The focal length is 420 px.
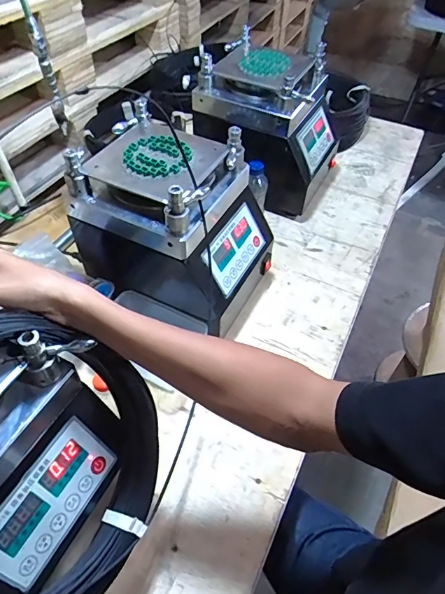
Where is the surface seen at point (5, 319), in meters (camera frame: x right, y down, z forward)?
(-0.202, 0.021, 0.390)

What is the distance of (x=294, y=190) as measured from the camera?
0.95 metres

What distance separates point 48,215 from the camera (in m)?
0.97

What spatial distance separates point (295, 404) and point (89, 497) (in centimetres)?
26.9

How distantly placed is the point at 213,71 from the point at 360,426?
2.582 ft

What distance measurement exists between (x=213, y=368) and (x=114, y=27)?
1125mm

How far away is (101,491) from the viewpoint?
50.7cm

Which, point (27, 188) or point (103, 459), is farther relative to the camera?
point (27, 188)

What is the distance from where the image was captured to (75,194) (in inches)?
24.95

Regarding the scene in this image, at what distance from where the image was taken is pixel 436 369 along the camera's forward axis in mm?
945

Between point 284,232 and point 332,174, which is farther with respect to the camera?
point 332,174

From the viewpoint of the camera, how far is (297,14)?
2.36m

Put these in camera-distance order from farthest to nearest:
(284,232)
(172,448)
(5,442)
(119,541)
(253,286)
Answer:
(284,232)
(253,286)
(172,448)
(119,541)
(5,442)

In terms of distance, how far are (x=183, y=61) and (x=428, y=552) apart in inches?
55.29

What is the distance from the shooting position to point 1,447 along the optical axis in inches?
15.38

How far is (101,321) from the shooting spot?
396 mm

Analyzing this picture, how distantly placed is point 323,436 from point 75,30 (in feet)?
3.63

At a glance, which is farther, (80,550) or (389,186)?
(389,186)

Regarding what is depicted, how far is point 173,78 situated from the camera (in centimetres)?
125.2

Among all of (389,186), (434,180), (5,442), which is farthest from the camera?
(434,180)

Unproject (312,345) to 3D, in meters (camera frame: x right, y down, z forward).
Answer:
(0.164, 0.088, 0.762)

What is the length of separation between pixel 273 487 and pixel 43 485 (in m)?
0.32

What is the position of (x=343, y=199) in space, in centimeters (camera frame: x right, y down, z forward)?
(30.5, -24.3, 105.2)
